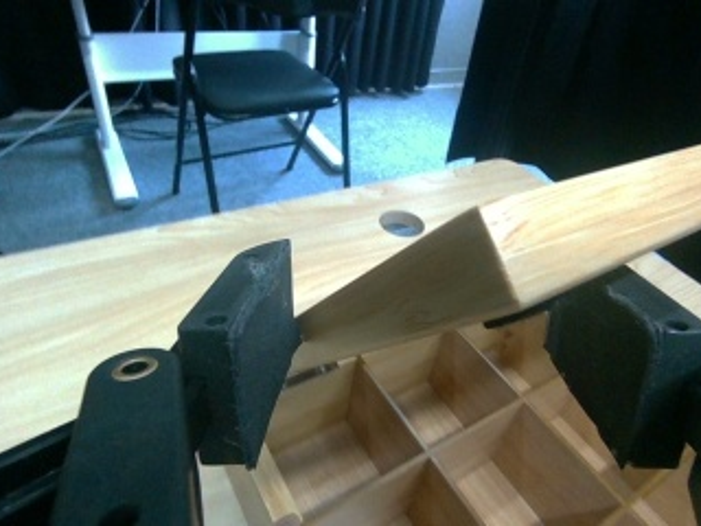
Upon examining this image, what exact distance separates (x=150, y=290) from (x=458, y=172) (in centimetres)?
40.9

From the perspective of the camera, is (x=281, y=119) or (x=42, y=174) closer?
(x=42, y=174)

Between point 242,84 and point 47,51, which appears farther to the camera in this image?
point 47,51

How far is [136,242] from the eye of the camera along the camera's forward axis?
1.473ft

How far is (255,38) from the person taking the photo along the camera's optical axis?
1.650 m

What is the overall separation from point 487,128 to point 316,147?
63.3 centimetres

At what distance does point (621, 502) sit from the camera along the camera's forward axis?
221 millimetres

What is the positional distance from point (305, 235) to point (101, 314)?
0.193m

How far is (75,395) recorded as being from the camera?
0.322 meters

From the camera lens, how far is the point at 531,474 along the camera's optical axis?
273 millimetres

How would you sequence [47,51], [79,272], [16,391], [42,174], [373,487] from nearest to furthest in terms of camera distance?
[373,487]
[16,391]
[79,272]
[42,174]
[47,51]

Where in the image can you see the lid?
(640, 209)

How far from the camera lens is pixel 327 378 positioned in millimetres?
269

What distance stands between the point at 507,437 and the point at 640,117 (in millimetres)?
1287

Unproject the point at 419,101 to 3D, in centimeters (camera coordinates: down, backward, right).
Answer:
(-81.8, -238.7, 35.3)

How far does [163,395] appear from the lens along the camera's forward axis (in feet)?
0.207

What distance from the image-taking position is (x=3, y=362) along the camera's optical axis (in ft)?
1.103

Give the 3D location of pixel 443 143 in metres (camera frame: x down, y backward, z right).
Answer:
(-0.519, -2.040, 0.406)
